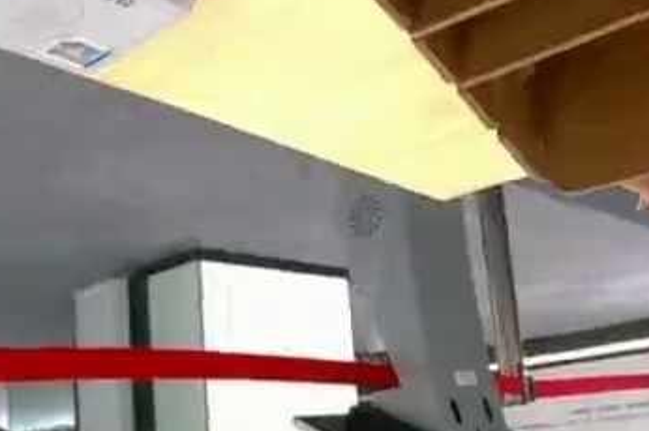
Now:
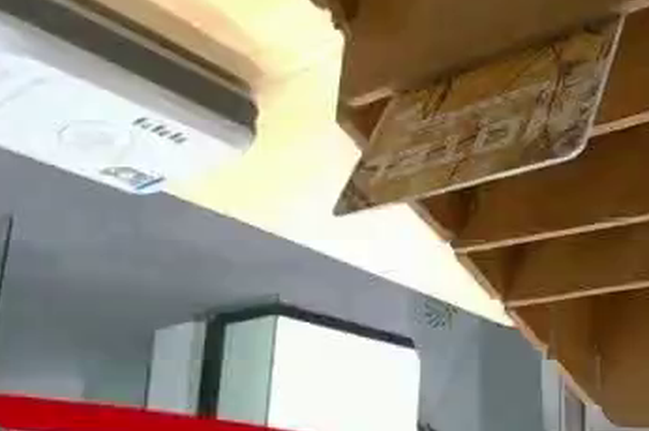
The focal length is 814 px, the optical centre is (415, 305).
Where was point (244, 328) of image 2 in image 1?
[166, 277]
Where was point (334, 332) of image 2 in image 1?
[259, 270]
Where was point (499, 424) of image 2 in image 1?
[439, 322]
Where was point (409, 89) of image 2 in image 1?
out of view
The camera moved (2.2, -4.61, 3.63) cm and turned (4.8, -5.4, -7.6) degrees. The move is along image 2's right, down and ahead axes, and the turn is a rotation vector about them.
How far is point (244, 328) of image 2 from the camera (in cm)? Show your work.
Match in image 1: (166, 277)
Lens distortion: small
With the camera's turn undone = (166, 277) rotated by (-4.8, 5.4, 7.6) degrees = (249, 318)
Parallax in y = 318 - 328 = -10 px
Pixels from centre = 318 - 305 = 13 px
Depth = (focal length * move down - pixels from centre * move ahead) / parallax = (814 * (-4.61) - 13 * 3.63) / (-10) = (-3752.54 - 47.19) / (-10) = -3799.73 / (-10) = 380.0 cm
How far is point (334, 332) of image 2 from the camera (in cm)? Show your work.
Match in image 1: (259, 270)
Lens distortion: small
With the camera's turn undone = (259, 270) rotated by (-4.8, 5.4, 7.6) degrees = (339, 323)
Parallax in y = 323 - 332 = -9 px, too small to triangulate
Estimated depth: about 392.5 cm
